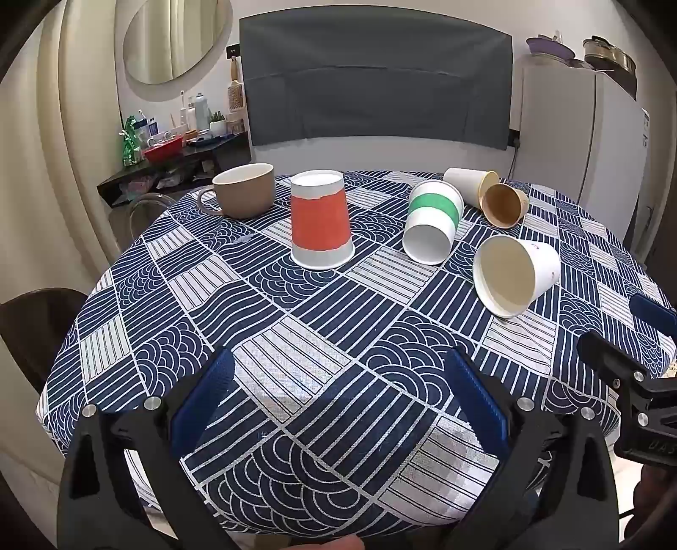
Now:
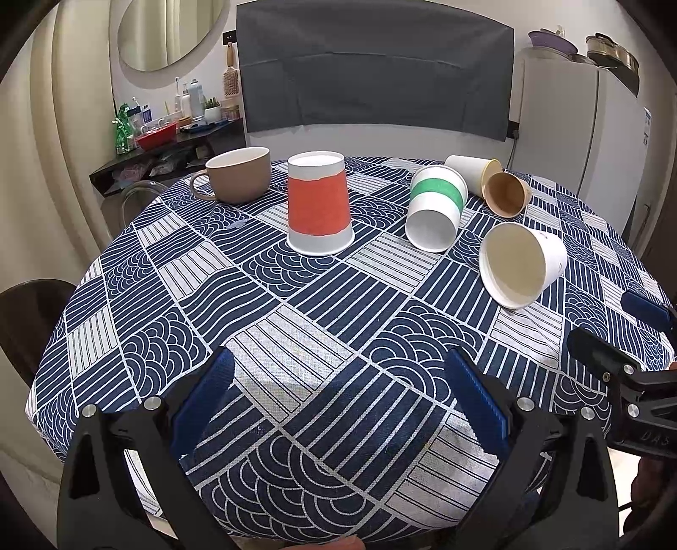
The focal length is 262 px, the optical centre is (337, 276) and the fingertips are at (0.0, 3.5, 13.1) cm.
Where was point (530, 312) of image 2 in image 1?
[523, 320]
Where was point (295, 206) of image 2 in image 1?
[298, 223]
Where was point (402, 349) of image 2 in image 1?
[397, 356]
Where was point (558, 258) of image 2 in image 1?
[550, 268]
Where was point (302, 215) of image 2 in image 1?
[304, 231]
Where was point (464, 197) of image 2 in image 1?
[460, 211]
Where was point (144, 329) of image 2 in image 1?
[156, 338]
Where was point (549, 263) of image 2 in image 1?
[538, 273]
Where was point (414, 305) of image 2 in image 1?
[409, 315]
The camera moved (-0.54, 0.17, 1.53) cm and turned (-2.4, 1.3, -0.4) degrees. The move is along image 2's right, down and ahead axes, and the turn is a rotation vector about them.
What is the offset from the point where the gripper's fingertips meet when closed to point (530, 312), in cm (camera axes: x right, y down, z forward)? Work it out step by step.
Match in image 1: (523, 320)
Lens distortion: too large to triangulate
Depth by eye ≈ 19.4 cm
Right of the camera ≈ 18.1 cm
Down from the camera ≈ 3.4 cm
Offset = (right, down, depth) - fingertips = (18.1, 3.4, 19.4) - (0.0, 3.5, 13.1) = (18.1, -0.1, 6.3) cm
If I closed now, would that point be between the fingertips? no
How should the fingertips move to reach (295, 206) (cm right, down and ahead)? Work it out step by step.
Match in image 1: (298, 223)
Lens distortion: small
With the camera's turn undone = (298, 223) rotated by (2.4, -1.3, 0.4) degrees = (292, 211)
Parallax in y = 211 - 206 = 5 px, too small to triangulate
Depth by eye ≈ 23.8 cm
Right of the camera ≈ -4.0 cm
Down from the camera ≈ -6.6 cm
Offset = (right, down, depth) - fingertips = (-4.0, -6.6, 23.8) - (0.0, 3.5, 13.1) = (-4.0, -10.1, 10.7) cm
If I closed now, would that point be between the fingertips? no
